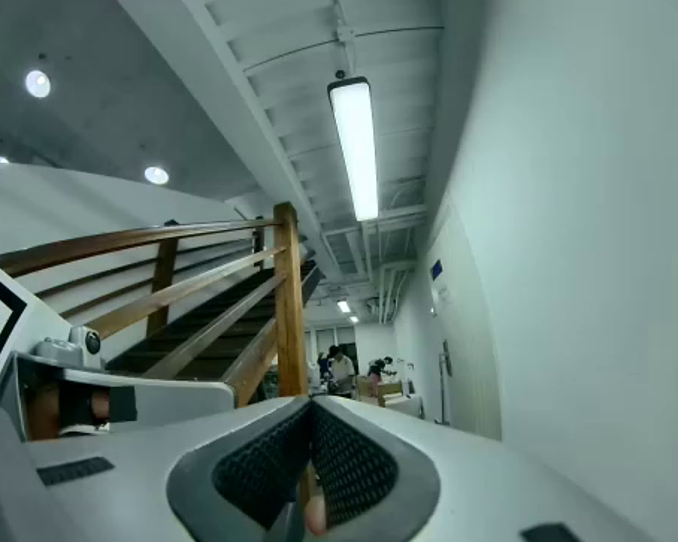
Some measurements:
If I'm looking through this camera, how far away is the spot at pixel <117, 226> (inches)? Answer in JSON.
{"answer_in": 54.4}
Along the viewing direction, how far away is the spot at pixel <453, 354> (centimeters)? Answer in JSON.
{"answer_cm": 183.8}
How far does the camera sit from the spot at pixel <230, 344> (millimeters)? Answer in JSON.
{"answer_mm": 1270}
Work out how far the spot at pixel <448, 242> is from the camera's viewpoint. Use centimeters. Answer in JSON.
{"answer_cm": 171.5}
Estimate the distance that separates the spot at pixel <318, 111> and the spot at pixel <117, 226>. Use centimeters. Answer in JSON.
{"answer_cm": 186.7}
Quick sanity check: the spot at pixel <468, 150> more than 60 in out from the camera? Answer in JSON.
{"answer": false}
